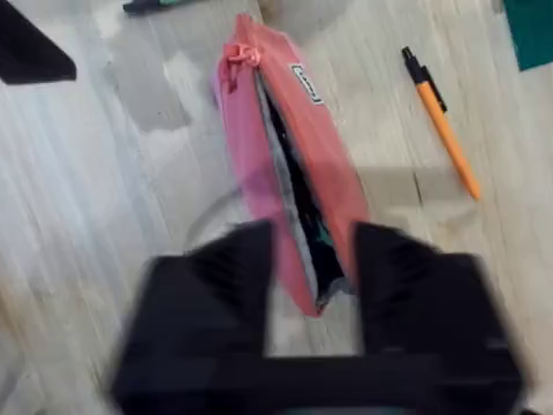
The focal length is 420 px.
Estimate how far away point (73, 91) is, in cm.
37.0
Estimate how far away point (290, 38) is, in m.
0.364
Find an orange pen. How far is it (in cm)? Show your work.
Pixel: (442, 121)
Endpoints: (406, 48), (479, 197)
Span in the image = √((479 - 406)² + (197 - 48)²) = 166 px
Real span ≈ 14.5 cm
Distance from the camera = focal length · real span / span in the image = 420 · 14.5 / 166 = 36.7 cm
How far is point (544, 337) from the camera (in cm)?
39.2
